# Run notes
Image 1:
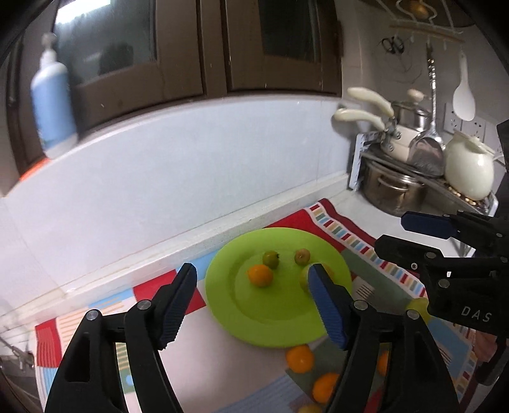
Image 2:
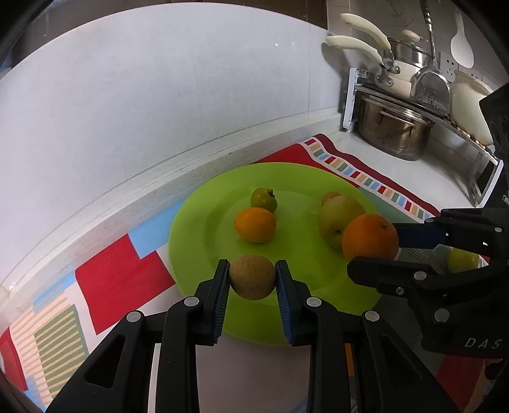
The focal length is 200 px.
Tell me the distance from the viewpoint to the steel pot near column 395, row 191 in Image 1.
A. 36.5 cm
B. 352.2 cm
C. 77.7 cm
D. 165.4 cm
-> A
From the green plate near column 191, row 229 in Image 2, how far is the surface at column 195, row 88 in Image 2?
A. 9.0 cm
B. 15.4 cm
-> B
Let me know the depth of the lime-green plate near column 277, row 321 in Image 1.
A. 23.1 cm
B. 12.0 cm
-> A
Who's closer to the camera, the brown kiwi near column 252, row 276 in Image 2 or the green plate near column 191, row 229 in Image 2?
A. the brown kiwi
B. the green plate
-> A
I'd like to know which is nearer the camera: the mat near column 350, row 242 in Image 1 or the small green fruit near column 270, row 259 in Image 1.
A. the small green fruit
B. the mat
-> A
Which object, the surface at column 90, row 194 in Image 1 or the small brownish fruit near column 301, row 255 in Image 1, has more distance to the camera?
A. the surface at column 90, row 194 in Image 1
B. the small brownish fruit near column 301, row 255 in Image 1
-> B
